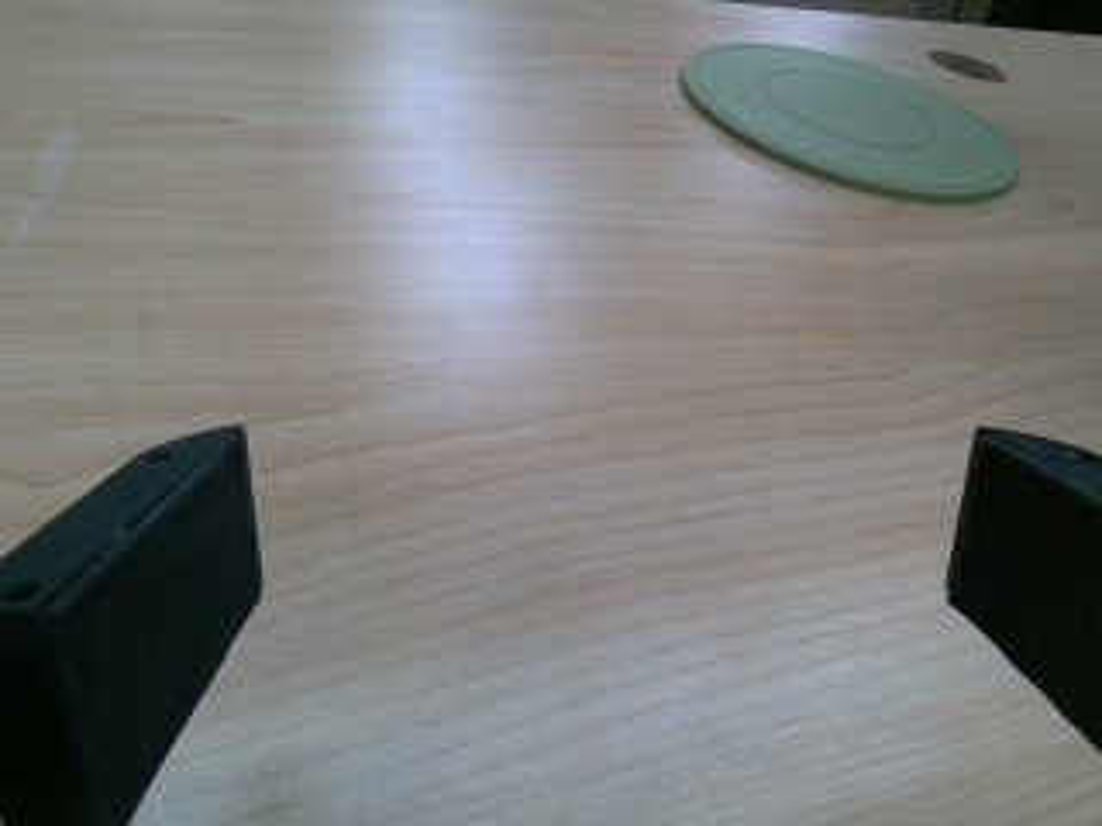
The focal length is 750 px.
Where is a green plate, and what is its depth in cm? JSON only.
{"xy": [828, 111], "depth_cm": 34.4}
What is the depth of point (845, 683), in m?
0.142
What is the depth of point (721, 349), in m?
0.210
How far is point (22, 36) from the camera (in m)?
0.278
